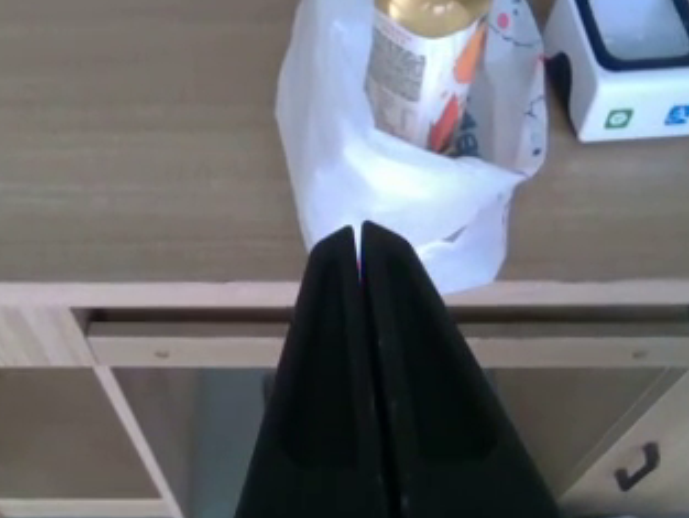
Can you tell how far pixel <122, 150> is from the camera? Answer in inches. about 21.4 inches
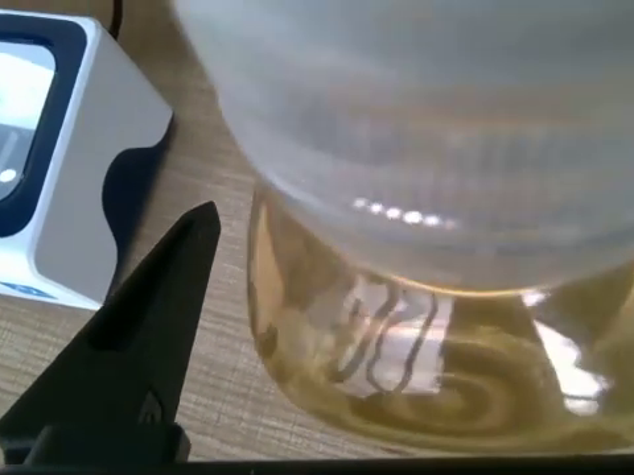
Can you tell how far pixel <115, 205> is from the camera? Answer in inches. about 8.0 inches
